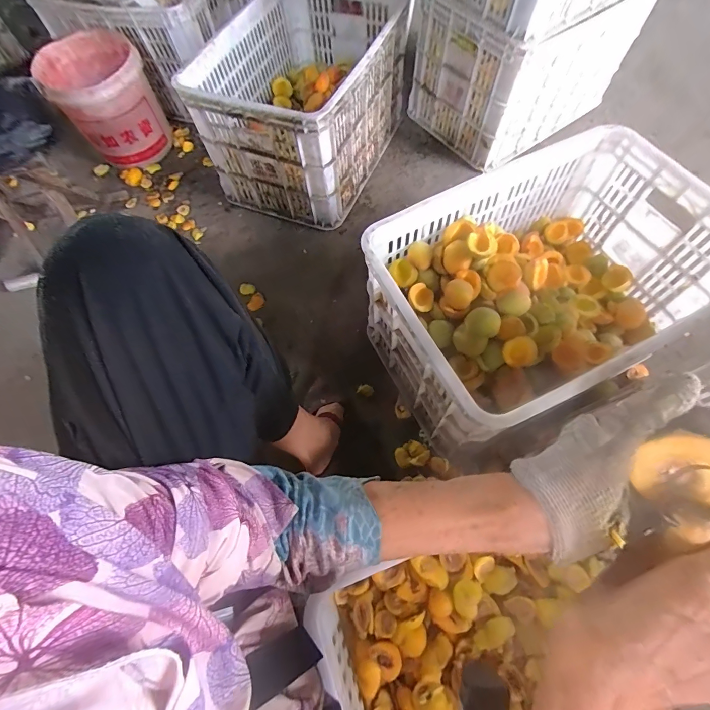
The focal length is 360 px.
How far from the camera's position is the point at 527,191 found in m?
0.651

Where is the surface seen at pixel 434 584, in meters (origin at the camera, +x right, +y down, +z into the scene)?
(0.092, 0.266, 0.418)

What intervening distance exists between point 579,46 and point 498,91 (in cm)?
21.3

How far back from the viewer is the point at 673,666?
19.4cm

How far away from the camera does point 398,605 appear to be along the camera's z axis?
16.48 inches

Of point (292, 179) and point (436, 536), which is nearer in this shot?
point (436, 536)

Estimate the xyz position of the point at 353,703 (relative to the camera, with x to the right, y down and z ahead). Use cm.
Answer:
(-0.2, 34.9, 36.0)

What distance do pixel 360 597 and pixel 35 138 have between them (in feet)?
3.220

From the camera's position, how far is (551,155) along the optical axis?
607 mm

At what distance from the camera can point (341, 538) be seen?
0.283m

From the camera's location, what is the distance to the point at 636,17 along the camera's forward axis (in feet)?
2.736

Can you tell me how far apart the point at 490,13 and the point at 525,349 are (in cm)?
69.0

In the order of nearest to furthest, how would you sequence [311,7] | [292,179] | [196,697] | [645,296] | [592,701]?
[196,697], [592,701], [645,296], [292,179], [311,7]

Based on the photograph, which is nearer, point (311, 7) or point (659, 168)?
point (659, 168)

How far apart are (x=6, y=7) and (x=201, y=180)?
897 millimetres

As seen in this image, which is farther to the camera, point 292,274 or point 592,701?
point 292,274

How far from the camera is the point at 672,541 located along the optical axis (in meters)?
0.216

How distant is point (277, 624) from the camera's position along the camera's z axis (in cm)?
30.8

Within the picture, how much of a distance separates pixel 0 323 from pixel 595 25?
158.9 centimetres

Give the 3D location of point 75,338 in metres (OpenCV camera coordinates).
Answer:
(-0.227, -0.014, 0.292)

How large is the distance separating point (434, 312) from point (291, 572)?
17.55 inches

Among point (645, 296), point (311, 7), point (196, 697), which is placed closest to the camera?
point (196, 697)

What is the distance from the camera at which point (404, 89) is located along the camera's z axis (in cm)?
98.6
